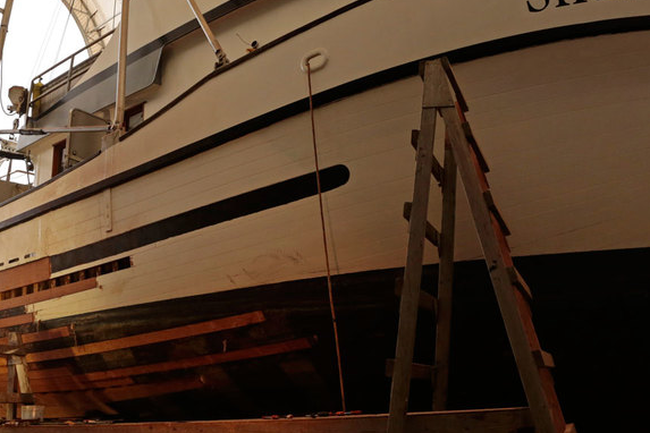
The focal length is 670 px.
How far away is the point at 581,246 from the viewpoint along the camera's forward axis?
137 inches

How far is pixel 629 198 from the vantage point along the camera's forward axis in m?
3.40

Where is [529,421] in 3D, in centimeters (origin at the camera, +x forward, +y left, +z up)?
(257, -74, -74)

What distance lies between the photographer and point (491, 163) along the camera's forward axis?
3557mm

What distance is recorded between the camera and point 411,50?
3636mm

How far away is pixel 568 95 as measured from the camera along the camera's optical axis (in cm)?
342

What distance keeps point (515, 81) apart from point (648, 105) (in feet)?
2.04

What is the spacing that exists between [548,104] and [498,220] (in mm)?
735

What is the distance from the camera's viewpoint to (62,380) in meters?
5.61

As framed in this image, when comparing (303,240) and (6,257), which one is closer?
(303,240)

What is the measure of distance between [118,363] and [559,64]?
367 centimetres

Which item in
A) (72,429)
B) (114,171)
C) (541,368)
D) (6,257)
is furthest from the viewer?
(6,257)

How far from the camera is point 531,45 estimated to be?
3.44m

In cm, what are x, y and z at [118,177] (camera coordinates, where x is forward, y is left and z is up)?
(486, 153, 29)

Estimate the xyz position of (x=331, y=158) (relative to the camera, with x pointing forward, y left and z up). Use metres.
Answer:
(3.83, -0.04, 0.34)

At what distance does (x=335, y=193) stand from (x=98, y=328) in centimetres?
239

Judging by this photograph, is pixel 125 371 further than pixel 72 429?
Yes

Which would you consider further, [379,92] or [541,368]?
[379,92]

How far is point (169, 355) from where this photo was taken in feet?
15.4

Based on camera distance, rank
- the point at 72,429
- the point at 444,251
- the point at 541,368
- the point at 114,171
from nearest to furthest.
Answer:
the point at 541,368 → the point at 444,251 → the point at 72,429 → the point at 114,171

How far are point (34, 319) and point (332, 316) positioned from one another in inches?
127

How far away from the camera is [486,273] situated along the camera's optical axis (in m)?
3.58

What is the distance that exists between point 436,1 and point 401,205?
3.68 feet
